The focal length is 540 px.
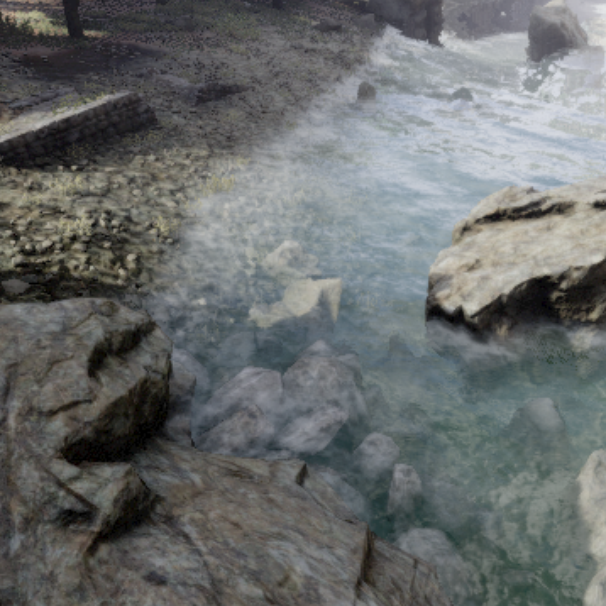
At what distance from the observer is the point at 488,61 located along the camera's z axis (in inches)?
1288

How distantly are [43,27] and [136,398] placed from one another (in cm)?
1642

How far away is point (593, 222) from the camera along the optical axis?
786 centimetres

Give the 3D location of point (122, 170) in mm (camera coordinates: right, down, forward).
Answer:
(-3339, -2403, 10613)

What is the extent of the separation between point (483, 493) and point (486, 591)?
1.39 metres

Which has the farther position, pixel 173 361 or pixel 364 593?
pixel 173 361

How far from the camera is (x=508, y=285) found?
7.07 metres

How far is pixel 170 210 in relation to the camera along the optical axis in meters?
9.84

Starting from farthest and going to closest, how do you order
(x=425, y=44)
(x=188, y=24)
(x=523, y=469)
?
1. (x=425, y=44)
2. (x=188, y=24)
3. (x=523, y=469)

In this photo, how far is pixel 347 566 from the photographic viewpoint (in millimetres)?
3660

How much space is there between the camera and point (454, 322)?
23.5 ft

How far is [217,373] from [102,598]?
4281 mm

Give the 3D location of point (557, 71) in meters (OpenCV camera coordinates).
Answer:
(11.68, -10.39, 25.70)

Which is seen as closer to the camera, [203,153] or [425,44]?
[203,153]

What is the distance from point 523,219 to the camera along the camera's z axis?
8.73 meters

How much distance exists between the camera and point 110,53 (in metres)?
16.1

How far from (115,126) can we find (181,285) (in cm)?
509

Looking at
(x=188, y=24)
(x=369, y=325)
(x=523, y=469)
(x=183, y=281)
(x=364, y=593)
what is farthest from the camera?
(x=188, y=24)

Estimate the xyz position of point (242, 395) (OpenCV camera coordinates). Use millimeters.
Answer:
(-704, 1116, 6353)

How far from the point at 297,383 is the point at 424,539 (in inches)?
93.7

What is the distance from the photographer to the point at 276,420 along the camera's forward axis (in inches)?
251

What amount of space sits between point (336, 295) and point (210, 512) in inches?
202

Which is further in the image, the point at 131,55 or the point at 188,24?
the point at 188,24
